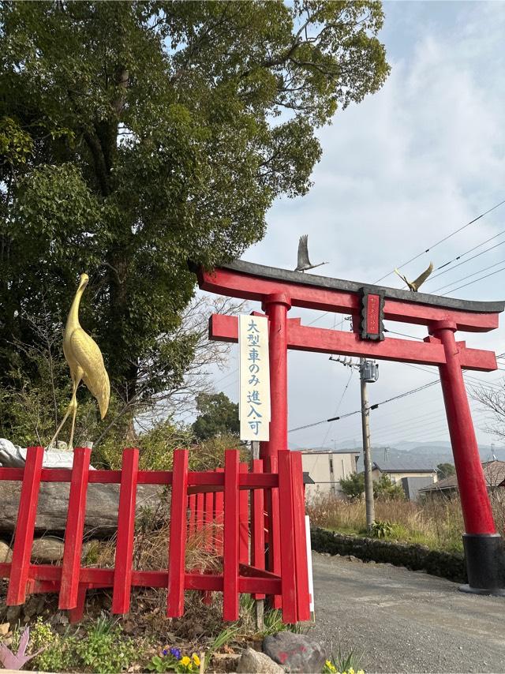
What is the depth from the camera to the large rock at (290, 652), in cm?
282.6
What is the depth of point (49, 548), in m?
3.50
